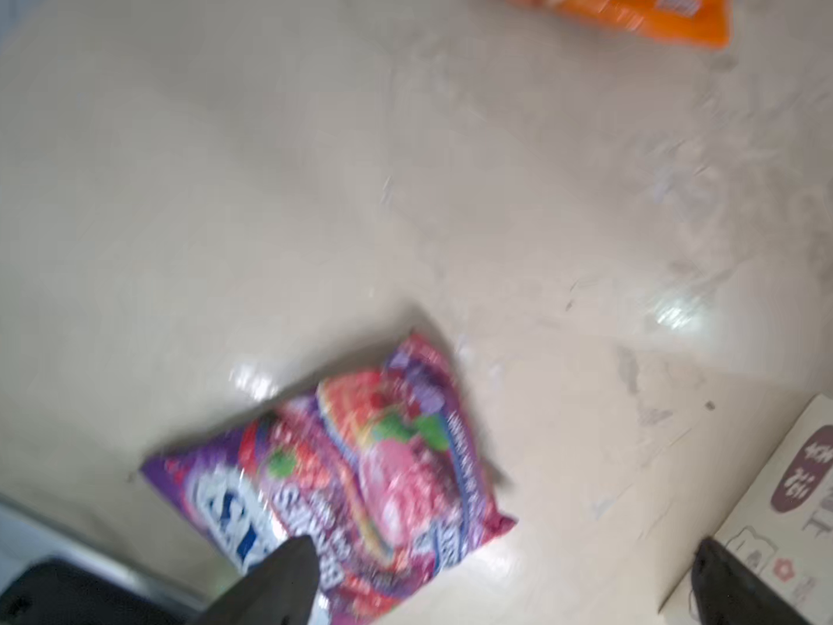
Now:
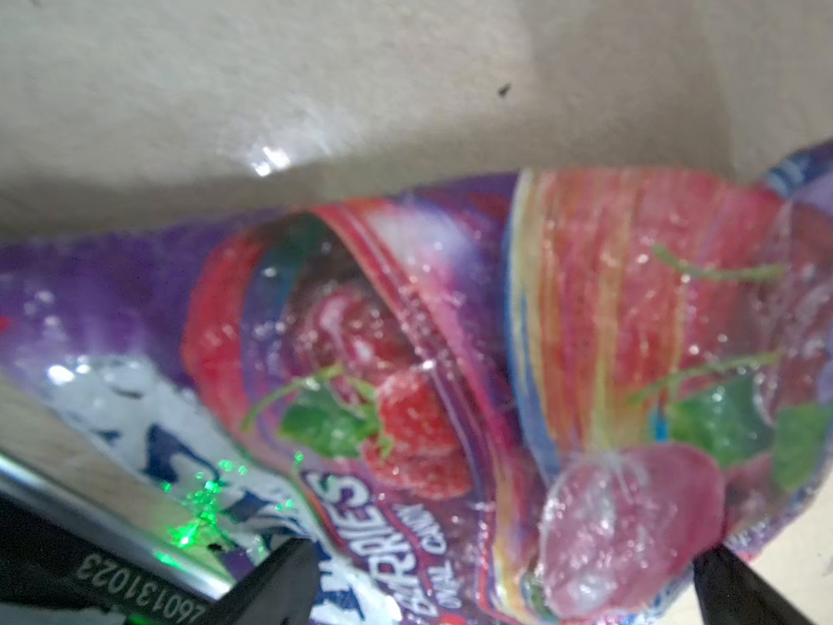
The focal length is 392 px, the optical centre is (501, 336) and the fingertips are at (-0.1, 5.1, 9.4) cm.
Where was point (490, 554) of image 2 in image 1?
[352, 513]
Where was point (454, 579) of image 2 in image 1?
[343, 540]
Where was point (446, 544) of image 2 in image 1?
[335, 516]
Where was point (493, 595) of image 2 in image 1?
[362, 543]
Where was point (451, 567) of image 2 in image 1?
[340, 531]
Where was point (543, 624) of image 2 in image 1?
[389, 559]
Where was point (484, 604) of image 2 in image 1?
[361, 554]
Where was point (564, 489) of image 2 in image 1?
[363, 471]
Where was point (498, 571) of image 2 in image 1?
[359, 523]
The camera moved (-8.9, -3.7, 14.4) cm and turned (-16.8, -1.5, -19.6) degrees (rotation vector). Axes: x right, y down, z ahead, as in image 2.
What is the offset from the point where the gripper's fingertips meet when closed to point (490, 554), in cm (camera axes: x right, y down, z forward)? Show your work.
Same point in image 1: (352, 513)
Lens distortion: small
With the camera's turn undone = (352, 513) rotated by (16.8, 1.5, 19.6) degrees = (344, 336)
Disparity in y = 336 - 554 = -218 px
Pixels from centre = 336 - 336 = 0 px
Depth = (focal length * move down - pixels from centre * move ahead) / disparity = (392 * (-3.7) - 0 * 14.4) / (-218) = (-1450.4 - 0) / (-218) = -1450.4 / (-218) = 6.7 cm
Right of the camera ~ -0.2 cm
Down from the camera ~ 3.5 cm
Offset = (right, down, depth) - fingertips = (-0.2, 3.5, 6.7) - (-0.1, 5.1, 9.4) = (-0.1, -1.6, -2.7) cm
Between the fingers? no
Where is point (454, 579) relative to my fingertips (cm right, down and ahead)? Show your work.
Same point in image 1: (343, 540)
Lens distortion: small
With the camera's turn undone = (343, 540) rotated by (16.8, 1.5, 19.6) degrees = (331, 356)
Disparity in y = 356 - 579 = -223 px
Pixels from centre = 356 - 336 = 20 px
Depth = (focal length * move down - pixels from centre * move ahead) / disparity = (392 * (-3.7) - 20 * 14.4) / (-223) = (-1450.4 - 288) / (-223) = -1738.4 / (-223) = 7.8 cm
Right of the camera ~ -0.9 cm
Down from the camera ~ 4.5 cm
Offset = (right, down, depth) - fingertips = (-0.9, 4.5, 7.8) - (-0.1, 5.1, 9.4) = (-0.8, -0.6, -1.6) cm
Between the fingers? maybe
